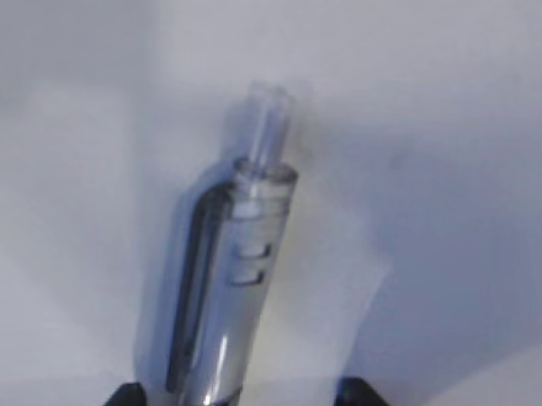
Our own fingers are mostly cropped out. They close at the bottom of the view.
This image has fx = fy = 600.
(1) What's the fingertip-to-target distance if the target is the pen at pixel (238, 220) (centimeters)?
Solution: Distance is 4.1 centimeters.
